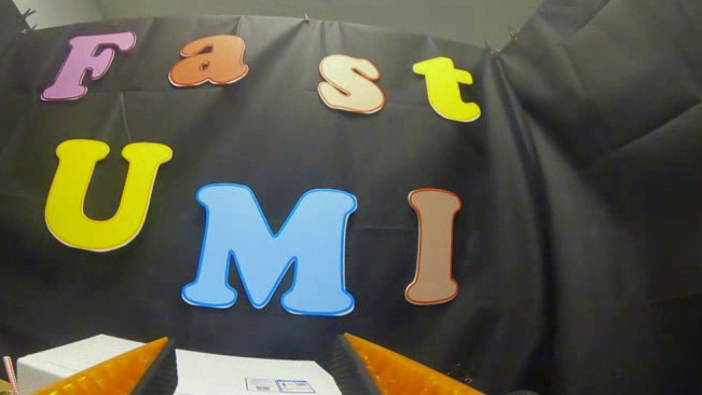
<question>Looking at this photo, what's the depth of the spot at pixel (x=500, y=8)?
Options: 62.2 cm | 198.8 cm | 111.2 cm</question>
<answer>198.8 cm</answer>
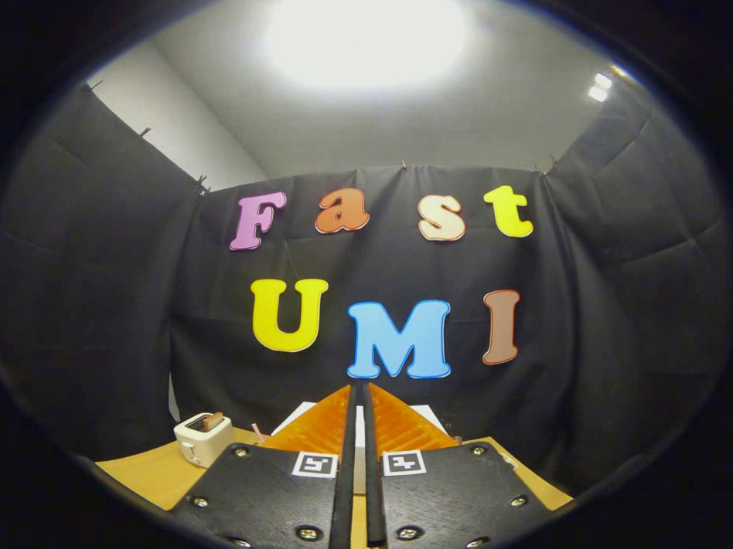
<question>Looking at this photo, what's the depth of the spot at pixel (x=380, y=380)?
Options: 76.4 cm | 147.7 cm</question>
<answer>76.4 cm</answer>
